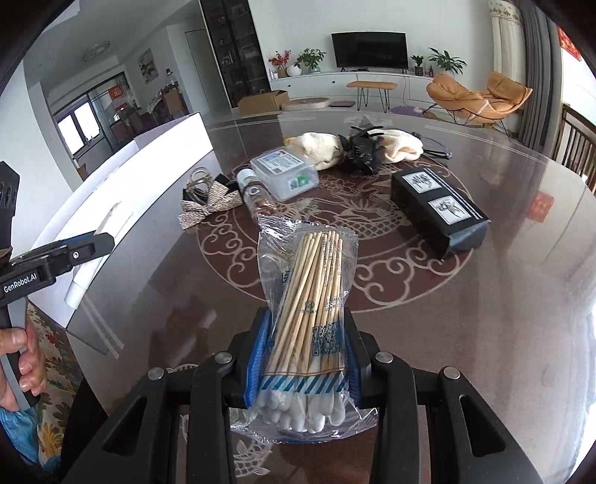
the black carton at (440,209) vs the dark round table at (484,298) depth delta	2.8 centimeters
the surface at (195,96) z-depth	335.8 centimeters
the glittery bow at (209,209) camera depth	26.6 centimeters
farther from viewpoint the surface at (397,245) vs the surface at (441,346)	the surface at (397,245)
